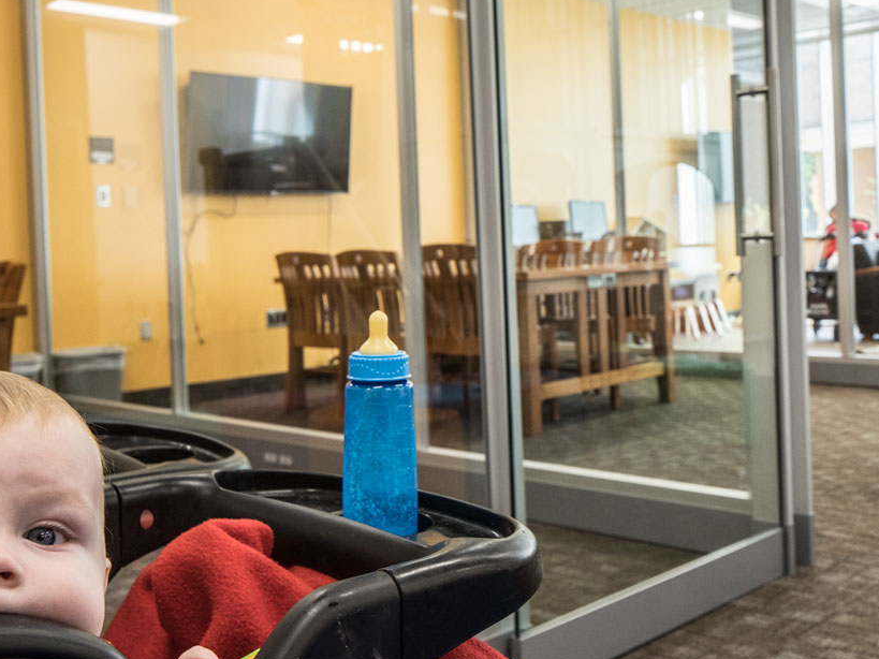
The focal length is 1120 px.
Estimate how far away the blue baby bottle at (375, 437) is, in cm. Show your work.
Endpoints: (380, 310), (380, 529)
True size ≈ 18.3 cm
Apparent size = 529 - 310 = 219 px
Depth = focal length · true size / apparent size = 1120 · 18.3 / 219 = 93.6 cm
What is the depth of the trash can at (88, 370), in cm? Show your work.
Endpoints: (51, 366), (124, 366)
True size ≈ 24.1 cm
Apparent size = 124 - 51 = 73 px
Depth = focal length · true size / apparent size = 1120 · 24.1 / 73 = 369.8 cm
